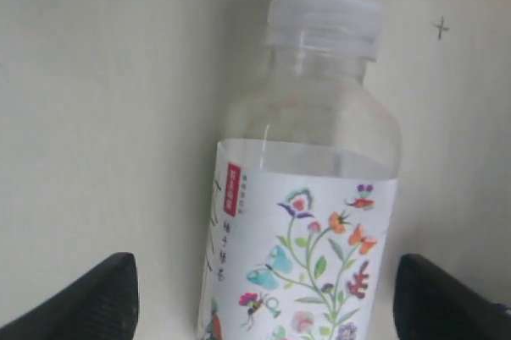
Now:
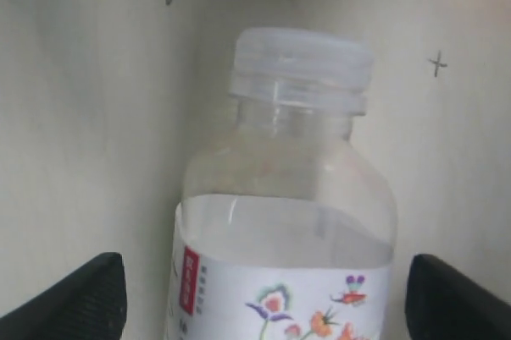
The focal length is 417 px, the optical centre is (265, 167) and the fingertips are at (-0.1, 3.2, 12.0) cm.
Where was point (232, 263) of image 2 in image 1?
[267, 170]
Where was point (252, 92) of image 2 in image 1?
[283, 41]
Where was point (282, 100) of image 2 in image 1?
[307, 45]
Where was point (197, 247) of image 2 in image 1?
[239, 161]
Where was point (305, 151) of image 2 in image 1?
[325, 89]
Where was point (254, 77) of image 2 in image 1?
[284, 29]
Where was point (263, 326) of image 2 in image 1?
[291, 222]
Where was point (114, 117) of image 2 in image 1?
[164, 67]
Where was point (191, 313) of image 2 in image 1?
[233, 214]
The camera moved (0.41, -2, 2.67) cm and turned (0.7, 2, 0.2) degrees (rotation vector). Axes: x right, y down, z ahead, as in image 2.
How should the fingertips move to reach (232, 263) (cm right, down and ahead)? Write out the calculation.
Same point in image 1: (267, 170)
Lens distortion: small
With the camera's turn undone = (267, 170) rotated by (-0.7, -2, -0.2) degrees = (252, 175)
Shift in y = 175 - 263 = -88 px
Pixels from centre = 175 - 167 = 8 px
Depth = (focal length * move down - pixels from centre * move ahead) / shift = (417 * (-2) - 8 * 2.67) / (-88) = (-834 - 21.36) / (-88) = -855.36 / (-88) = 9.7 cm
Right of the camera = (x - centre x) * depth / focal length = (232 - 265) * 9.7 / 417 = -0.8 cm
Down from the camera = (y - centre y) * depth / focal length = (263 - 167) * 9.7 / 417 = 2.2 cm
Offset = (right, down, depth) - fingertips = (-0.8, 2.2, 9.7) - (-0.1, 3.2, 12.0) = (-0.7, -1.0, -2.3) cm
Between the fingers? maybe
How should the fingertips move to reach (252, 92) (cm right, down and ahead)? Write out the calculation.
Same point in image 1: (283, 41)
Lens distortion: small
With the camera's turn undone = (283, 41) rotated by (-0.7, -2, -0.2) degrees = (268, 47)
Shift in y = 47 - 92 = -45 px
Pixels from centre = 47 - 167 = -120 px
Depth = (focal length * move down - pixels from centre * move ahead) / shift = (417 * (-2) - (-120) * 2.67) / (-45) = (-834 - (-320.4)) / (-45) = -513.6 / (-45) = 11.4 cm
Right of the camera = (x - centre x) * depth / focal length = (252 - 265) * 11.4 / 417 = -0.4 cm
Down from the camera = (y - centre y) * depth / focal length = (92 - 167) * 11.4 / 417 = -2.1 cm
Offset = (right, down, depth) - fingertips = (-0.4, -2.1, 11.4) - (-0.1, 3.2, 12.0) = (-0.3, -5.3, -0.6) cm
Between the fingers? no
